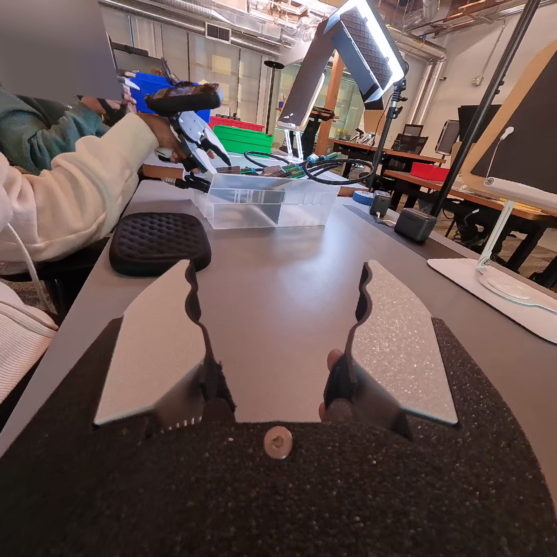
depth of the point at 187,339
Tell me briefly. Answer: I'd estimate 7.8 cm.
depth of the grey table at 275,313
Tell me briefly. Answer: I'd estimate 28.3 cm.
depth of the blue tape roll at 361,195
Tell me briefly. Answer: I'd estimate 81.6 cm.
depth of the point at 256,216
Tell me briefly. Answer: I'd estimate 47.6 cm.
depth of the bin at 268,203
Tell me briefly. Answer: I'd estimate 46.7 cm.
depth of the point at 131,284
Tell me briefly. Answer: I'd estimate 28.7 cm.
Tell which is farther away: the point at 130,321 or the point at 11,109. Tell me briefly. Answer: I'd go with the point at 11,109.
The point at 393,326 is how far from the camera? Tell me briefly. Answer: Depth: 8.4 cm.
